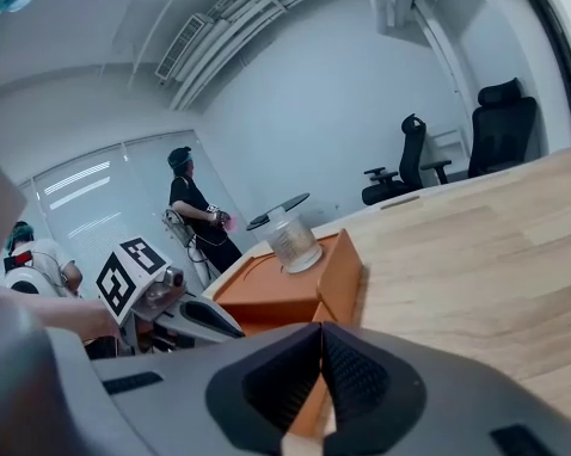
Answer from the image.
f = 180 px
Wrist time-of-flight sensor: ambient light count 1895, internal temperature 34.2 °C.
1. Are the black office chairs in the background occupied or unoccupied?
Unoccupied
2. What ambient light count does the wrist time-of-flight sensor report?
The wrist time-of-flight sensor reports an ambient light count of 1895.
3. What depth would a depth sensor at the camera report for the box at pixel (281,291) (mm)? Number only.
235
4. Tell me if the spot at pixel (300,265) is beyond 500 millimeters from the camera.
no
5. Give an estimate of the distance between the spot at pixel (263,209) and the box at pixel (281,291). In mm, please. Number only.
2603
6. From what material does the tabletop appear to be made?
The tabletop appears to be made of wood.
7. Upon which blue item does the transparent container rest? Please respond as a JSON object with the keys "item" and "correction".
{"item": "orange box-like object", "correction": "The item beneath the transparent container is orange, not blue."}
